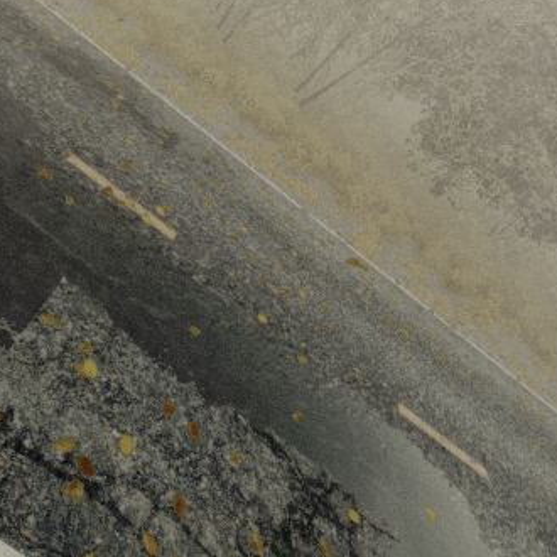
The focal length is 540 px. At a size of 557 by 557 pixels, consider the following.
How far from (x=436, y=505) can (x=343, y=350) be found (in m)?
1.83

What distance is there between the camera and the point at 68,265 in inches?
186

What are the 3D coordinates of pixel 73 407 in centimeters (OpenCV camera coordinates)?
(-151, 92, 401)

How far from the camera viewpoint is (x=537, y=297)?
56.3 feet

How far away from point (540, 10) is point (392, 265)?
1001 centimetres

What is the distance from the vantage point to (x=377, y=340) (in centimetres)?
817

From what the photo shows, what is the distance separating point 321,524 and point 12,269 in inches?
133

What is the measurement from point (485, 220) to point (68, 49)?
16902 millimetres

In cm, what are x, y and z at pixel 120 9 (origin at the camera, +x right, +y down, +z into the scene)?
(-337, -577, 1045)

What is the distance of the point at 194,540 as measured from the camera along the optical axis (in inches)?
164

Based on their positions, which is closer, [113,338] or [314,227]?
[113,338]

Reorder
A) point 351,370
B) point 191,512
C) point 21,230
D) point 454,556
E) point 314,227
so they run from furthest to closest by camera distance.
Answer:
point 314,227, point 351,370, point 454,556, point 21,230, point 191,512

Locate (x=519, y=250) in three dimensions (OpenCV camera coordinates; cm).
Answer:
(845, -123, 2087)

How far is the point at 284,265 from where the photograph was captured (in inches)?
300

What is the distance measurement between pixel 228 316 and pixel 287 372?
2.81ft

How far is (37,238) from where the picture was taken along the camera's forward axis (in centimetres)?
464

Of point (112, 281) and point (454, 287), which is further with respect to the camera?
point (454, 287)

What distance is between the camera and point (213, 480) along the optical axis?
15.0 feet

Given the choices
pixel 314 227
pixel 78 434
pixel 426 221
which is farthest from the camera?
pixel 426 221

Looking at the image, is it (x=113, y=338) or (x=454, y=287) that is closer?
(x=113, y=338)

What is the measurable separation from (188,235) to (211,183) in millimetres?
1671

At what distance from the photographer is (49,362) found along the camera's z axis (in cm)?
406

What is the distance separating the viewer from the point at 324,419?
19.9ft
